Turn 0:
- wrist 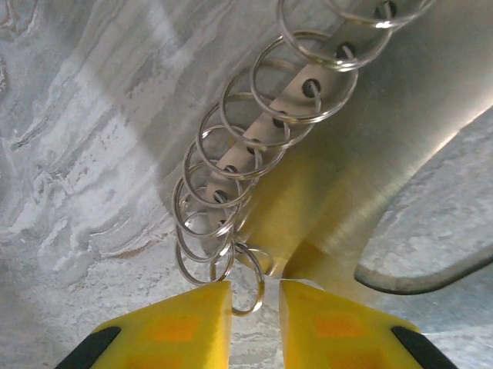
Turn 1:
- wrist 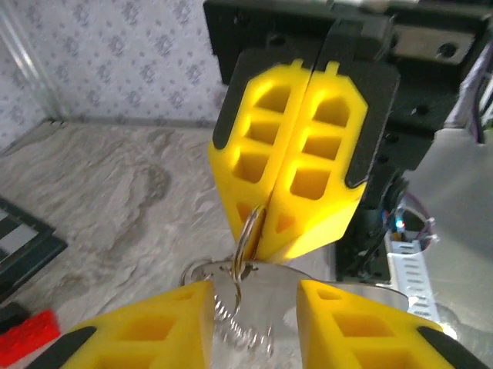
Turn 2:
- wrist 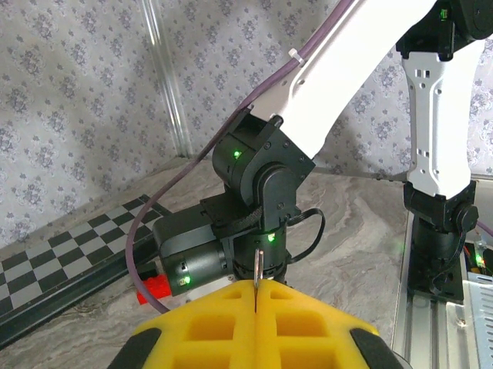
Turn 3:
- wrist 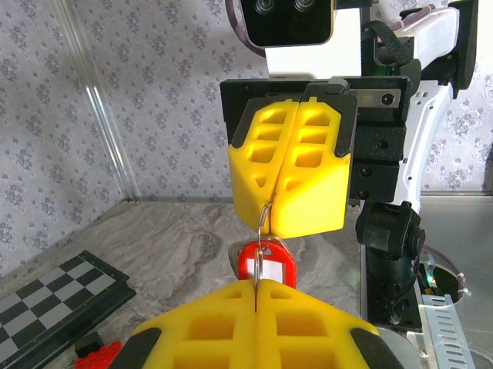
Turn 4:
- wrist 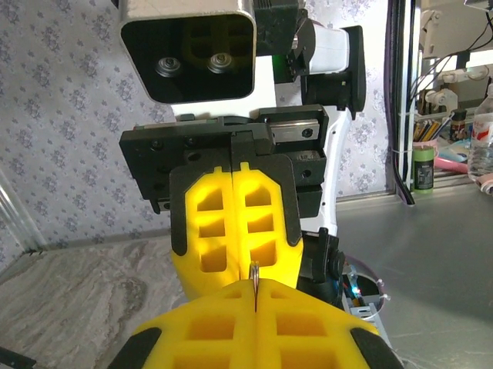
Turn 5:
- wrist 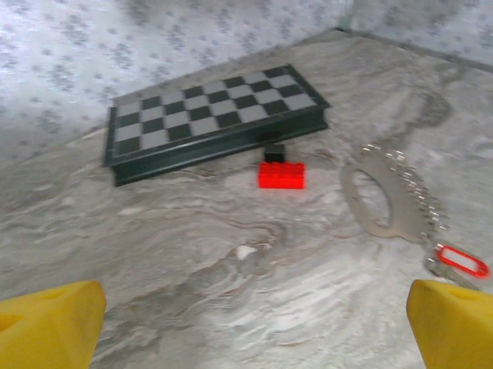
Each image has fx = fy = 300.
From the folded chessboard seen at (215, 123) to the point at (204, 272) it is 237 mm.
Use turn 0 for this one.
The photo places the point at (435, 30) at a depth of 60 mm.
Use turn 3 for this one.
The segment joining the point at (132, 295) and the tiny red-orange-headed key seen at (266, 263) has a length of 538 mm.
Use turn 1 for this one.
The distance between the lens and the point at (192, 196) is 535 mm.
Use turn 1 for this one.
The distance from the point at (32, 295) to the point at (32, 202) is 210 mm.
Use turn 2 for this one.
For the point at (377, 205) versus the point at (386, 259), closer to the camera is the point at (386, 259).
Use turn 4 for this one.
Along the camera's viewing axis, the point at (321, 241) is 418 mm out.
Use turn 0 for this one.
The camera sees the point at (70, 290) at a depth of 137 mm.
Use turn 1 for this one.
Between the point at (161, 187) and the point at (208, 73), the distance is 298 mm.
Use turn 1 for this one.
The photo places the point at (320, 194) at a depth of 97 mm.
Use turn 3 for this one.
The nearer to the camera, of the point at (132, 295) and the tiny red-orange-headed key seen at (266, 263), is the tiny red-orange-headed key seen at (266, 263).
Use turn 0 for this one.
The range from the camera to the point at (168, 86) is 84 mm.
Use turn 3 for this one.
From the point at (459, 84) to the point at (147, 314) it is 606 mm.
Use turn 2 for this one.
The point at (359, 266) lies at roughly 499 mm from the camera.
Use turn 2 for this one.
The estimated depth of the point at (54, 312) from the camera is 478 mm.
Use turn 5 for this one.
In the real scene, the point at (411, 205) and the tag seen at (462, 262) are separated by 83 mm, point to point.
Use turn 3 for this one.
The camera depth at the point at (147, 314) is 515 mm.
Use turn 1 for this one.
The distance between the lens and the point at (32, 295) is 409 mm.
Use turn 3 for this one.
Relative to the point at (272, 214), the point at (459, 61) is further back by 303 mm.
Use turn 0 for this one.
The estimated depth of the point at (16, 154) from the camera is 115 mm.
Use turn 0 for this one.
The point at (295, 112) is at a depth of 75 mm.
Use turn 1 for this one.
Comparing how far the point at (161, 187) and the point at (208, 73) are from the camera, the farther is the point at (208, 73).
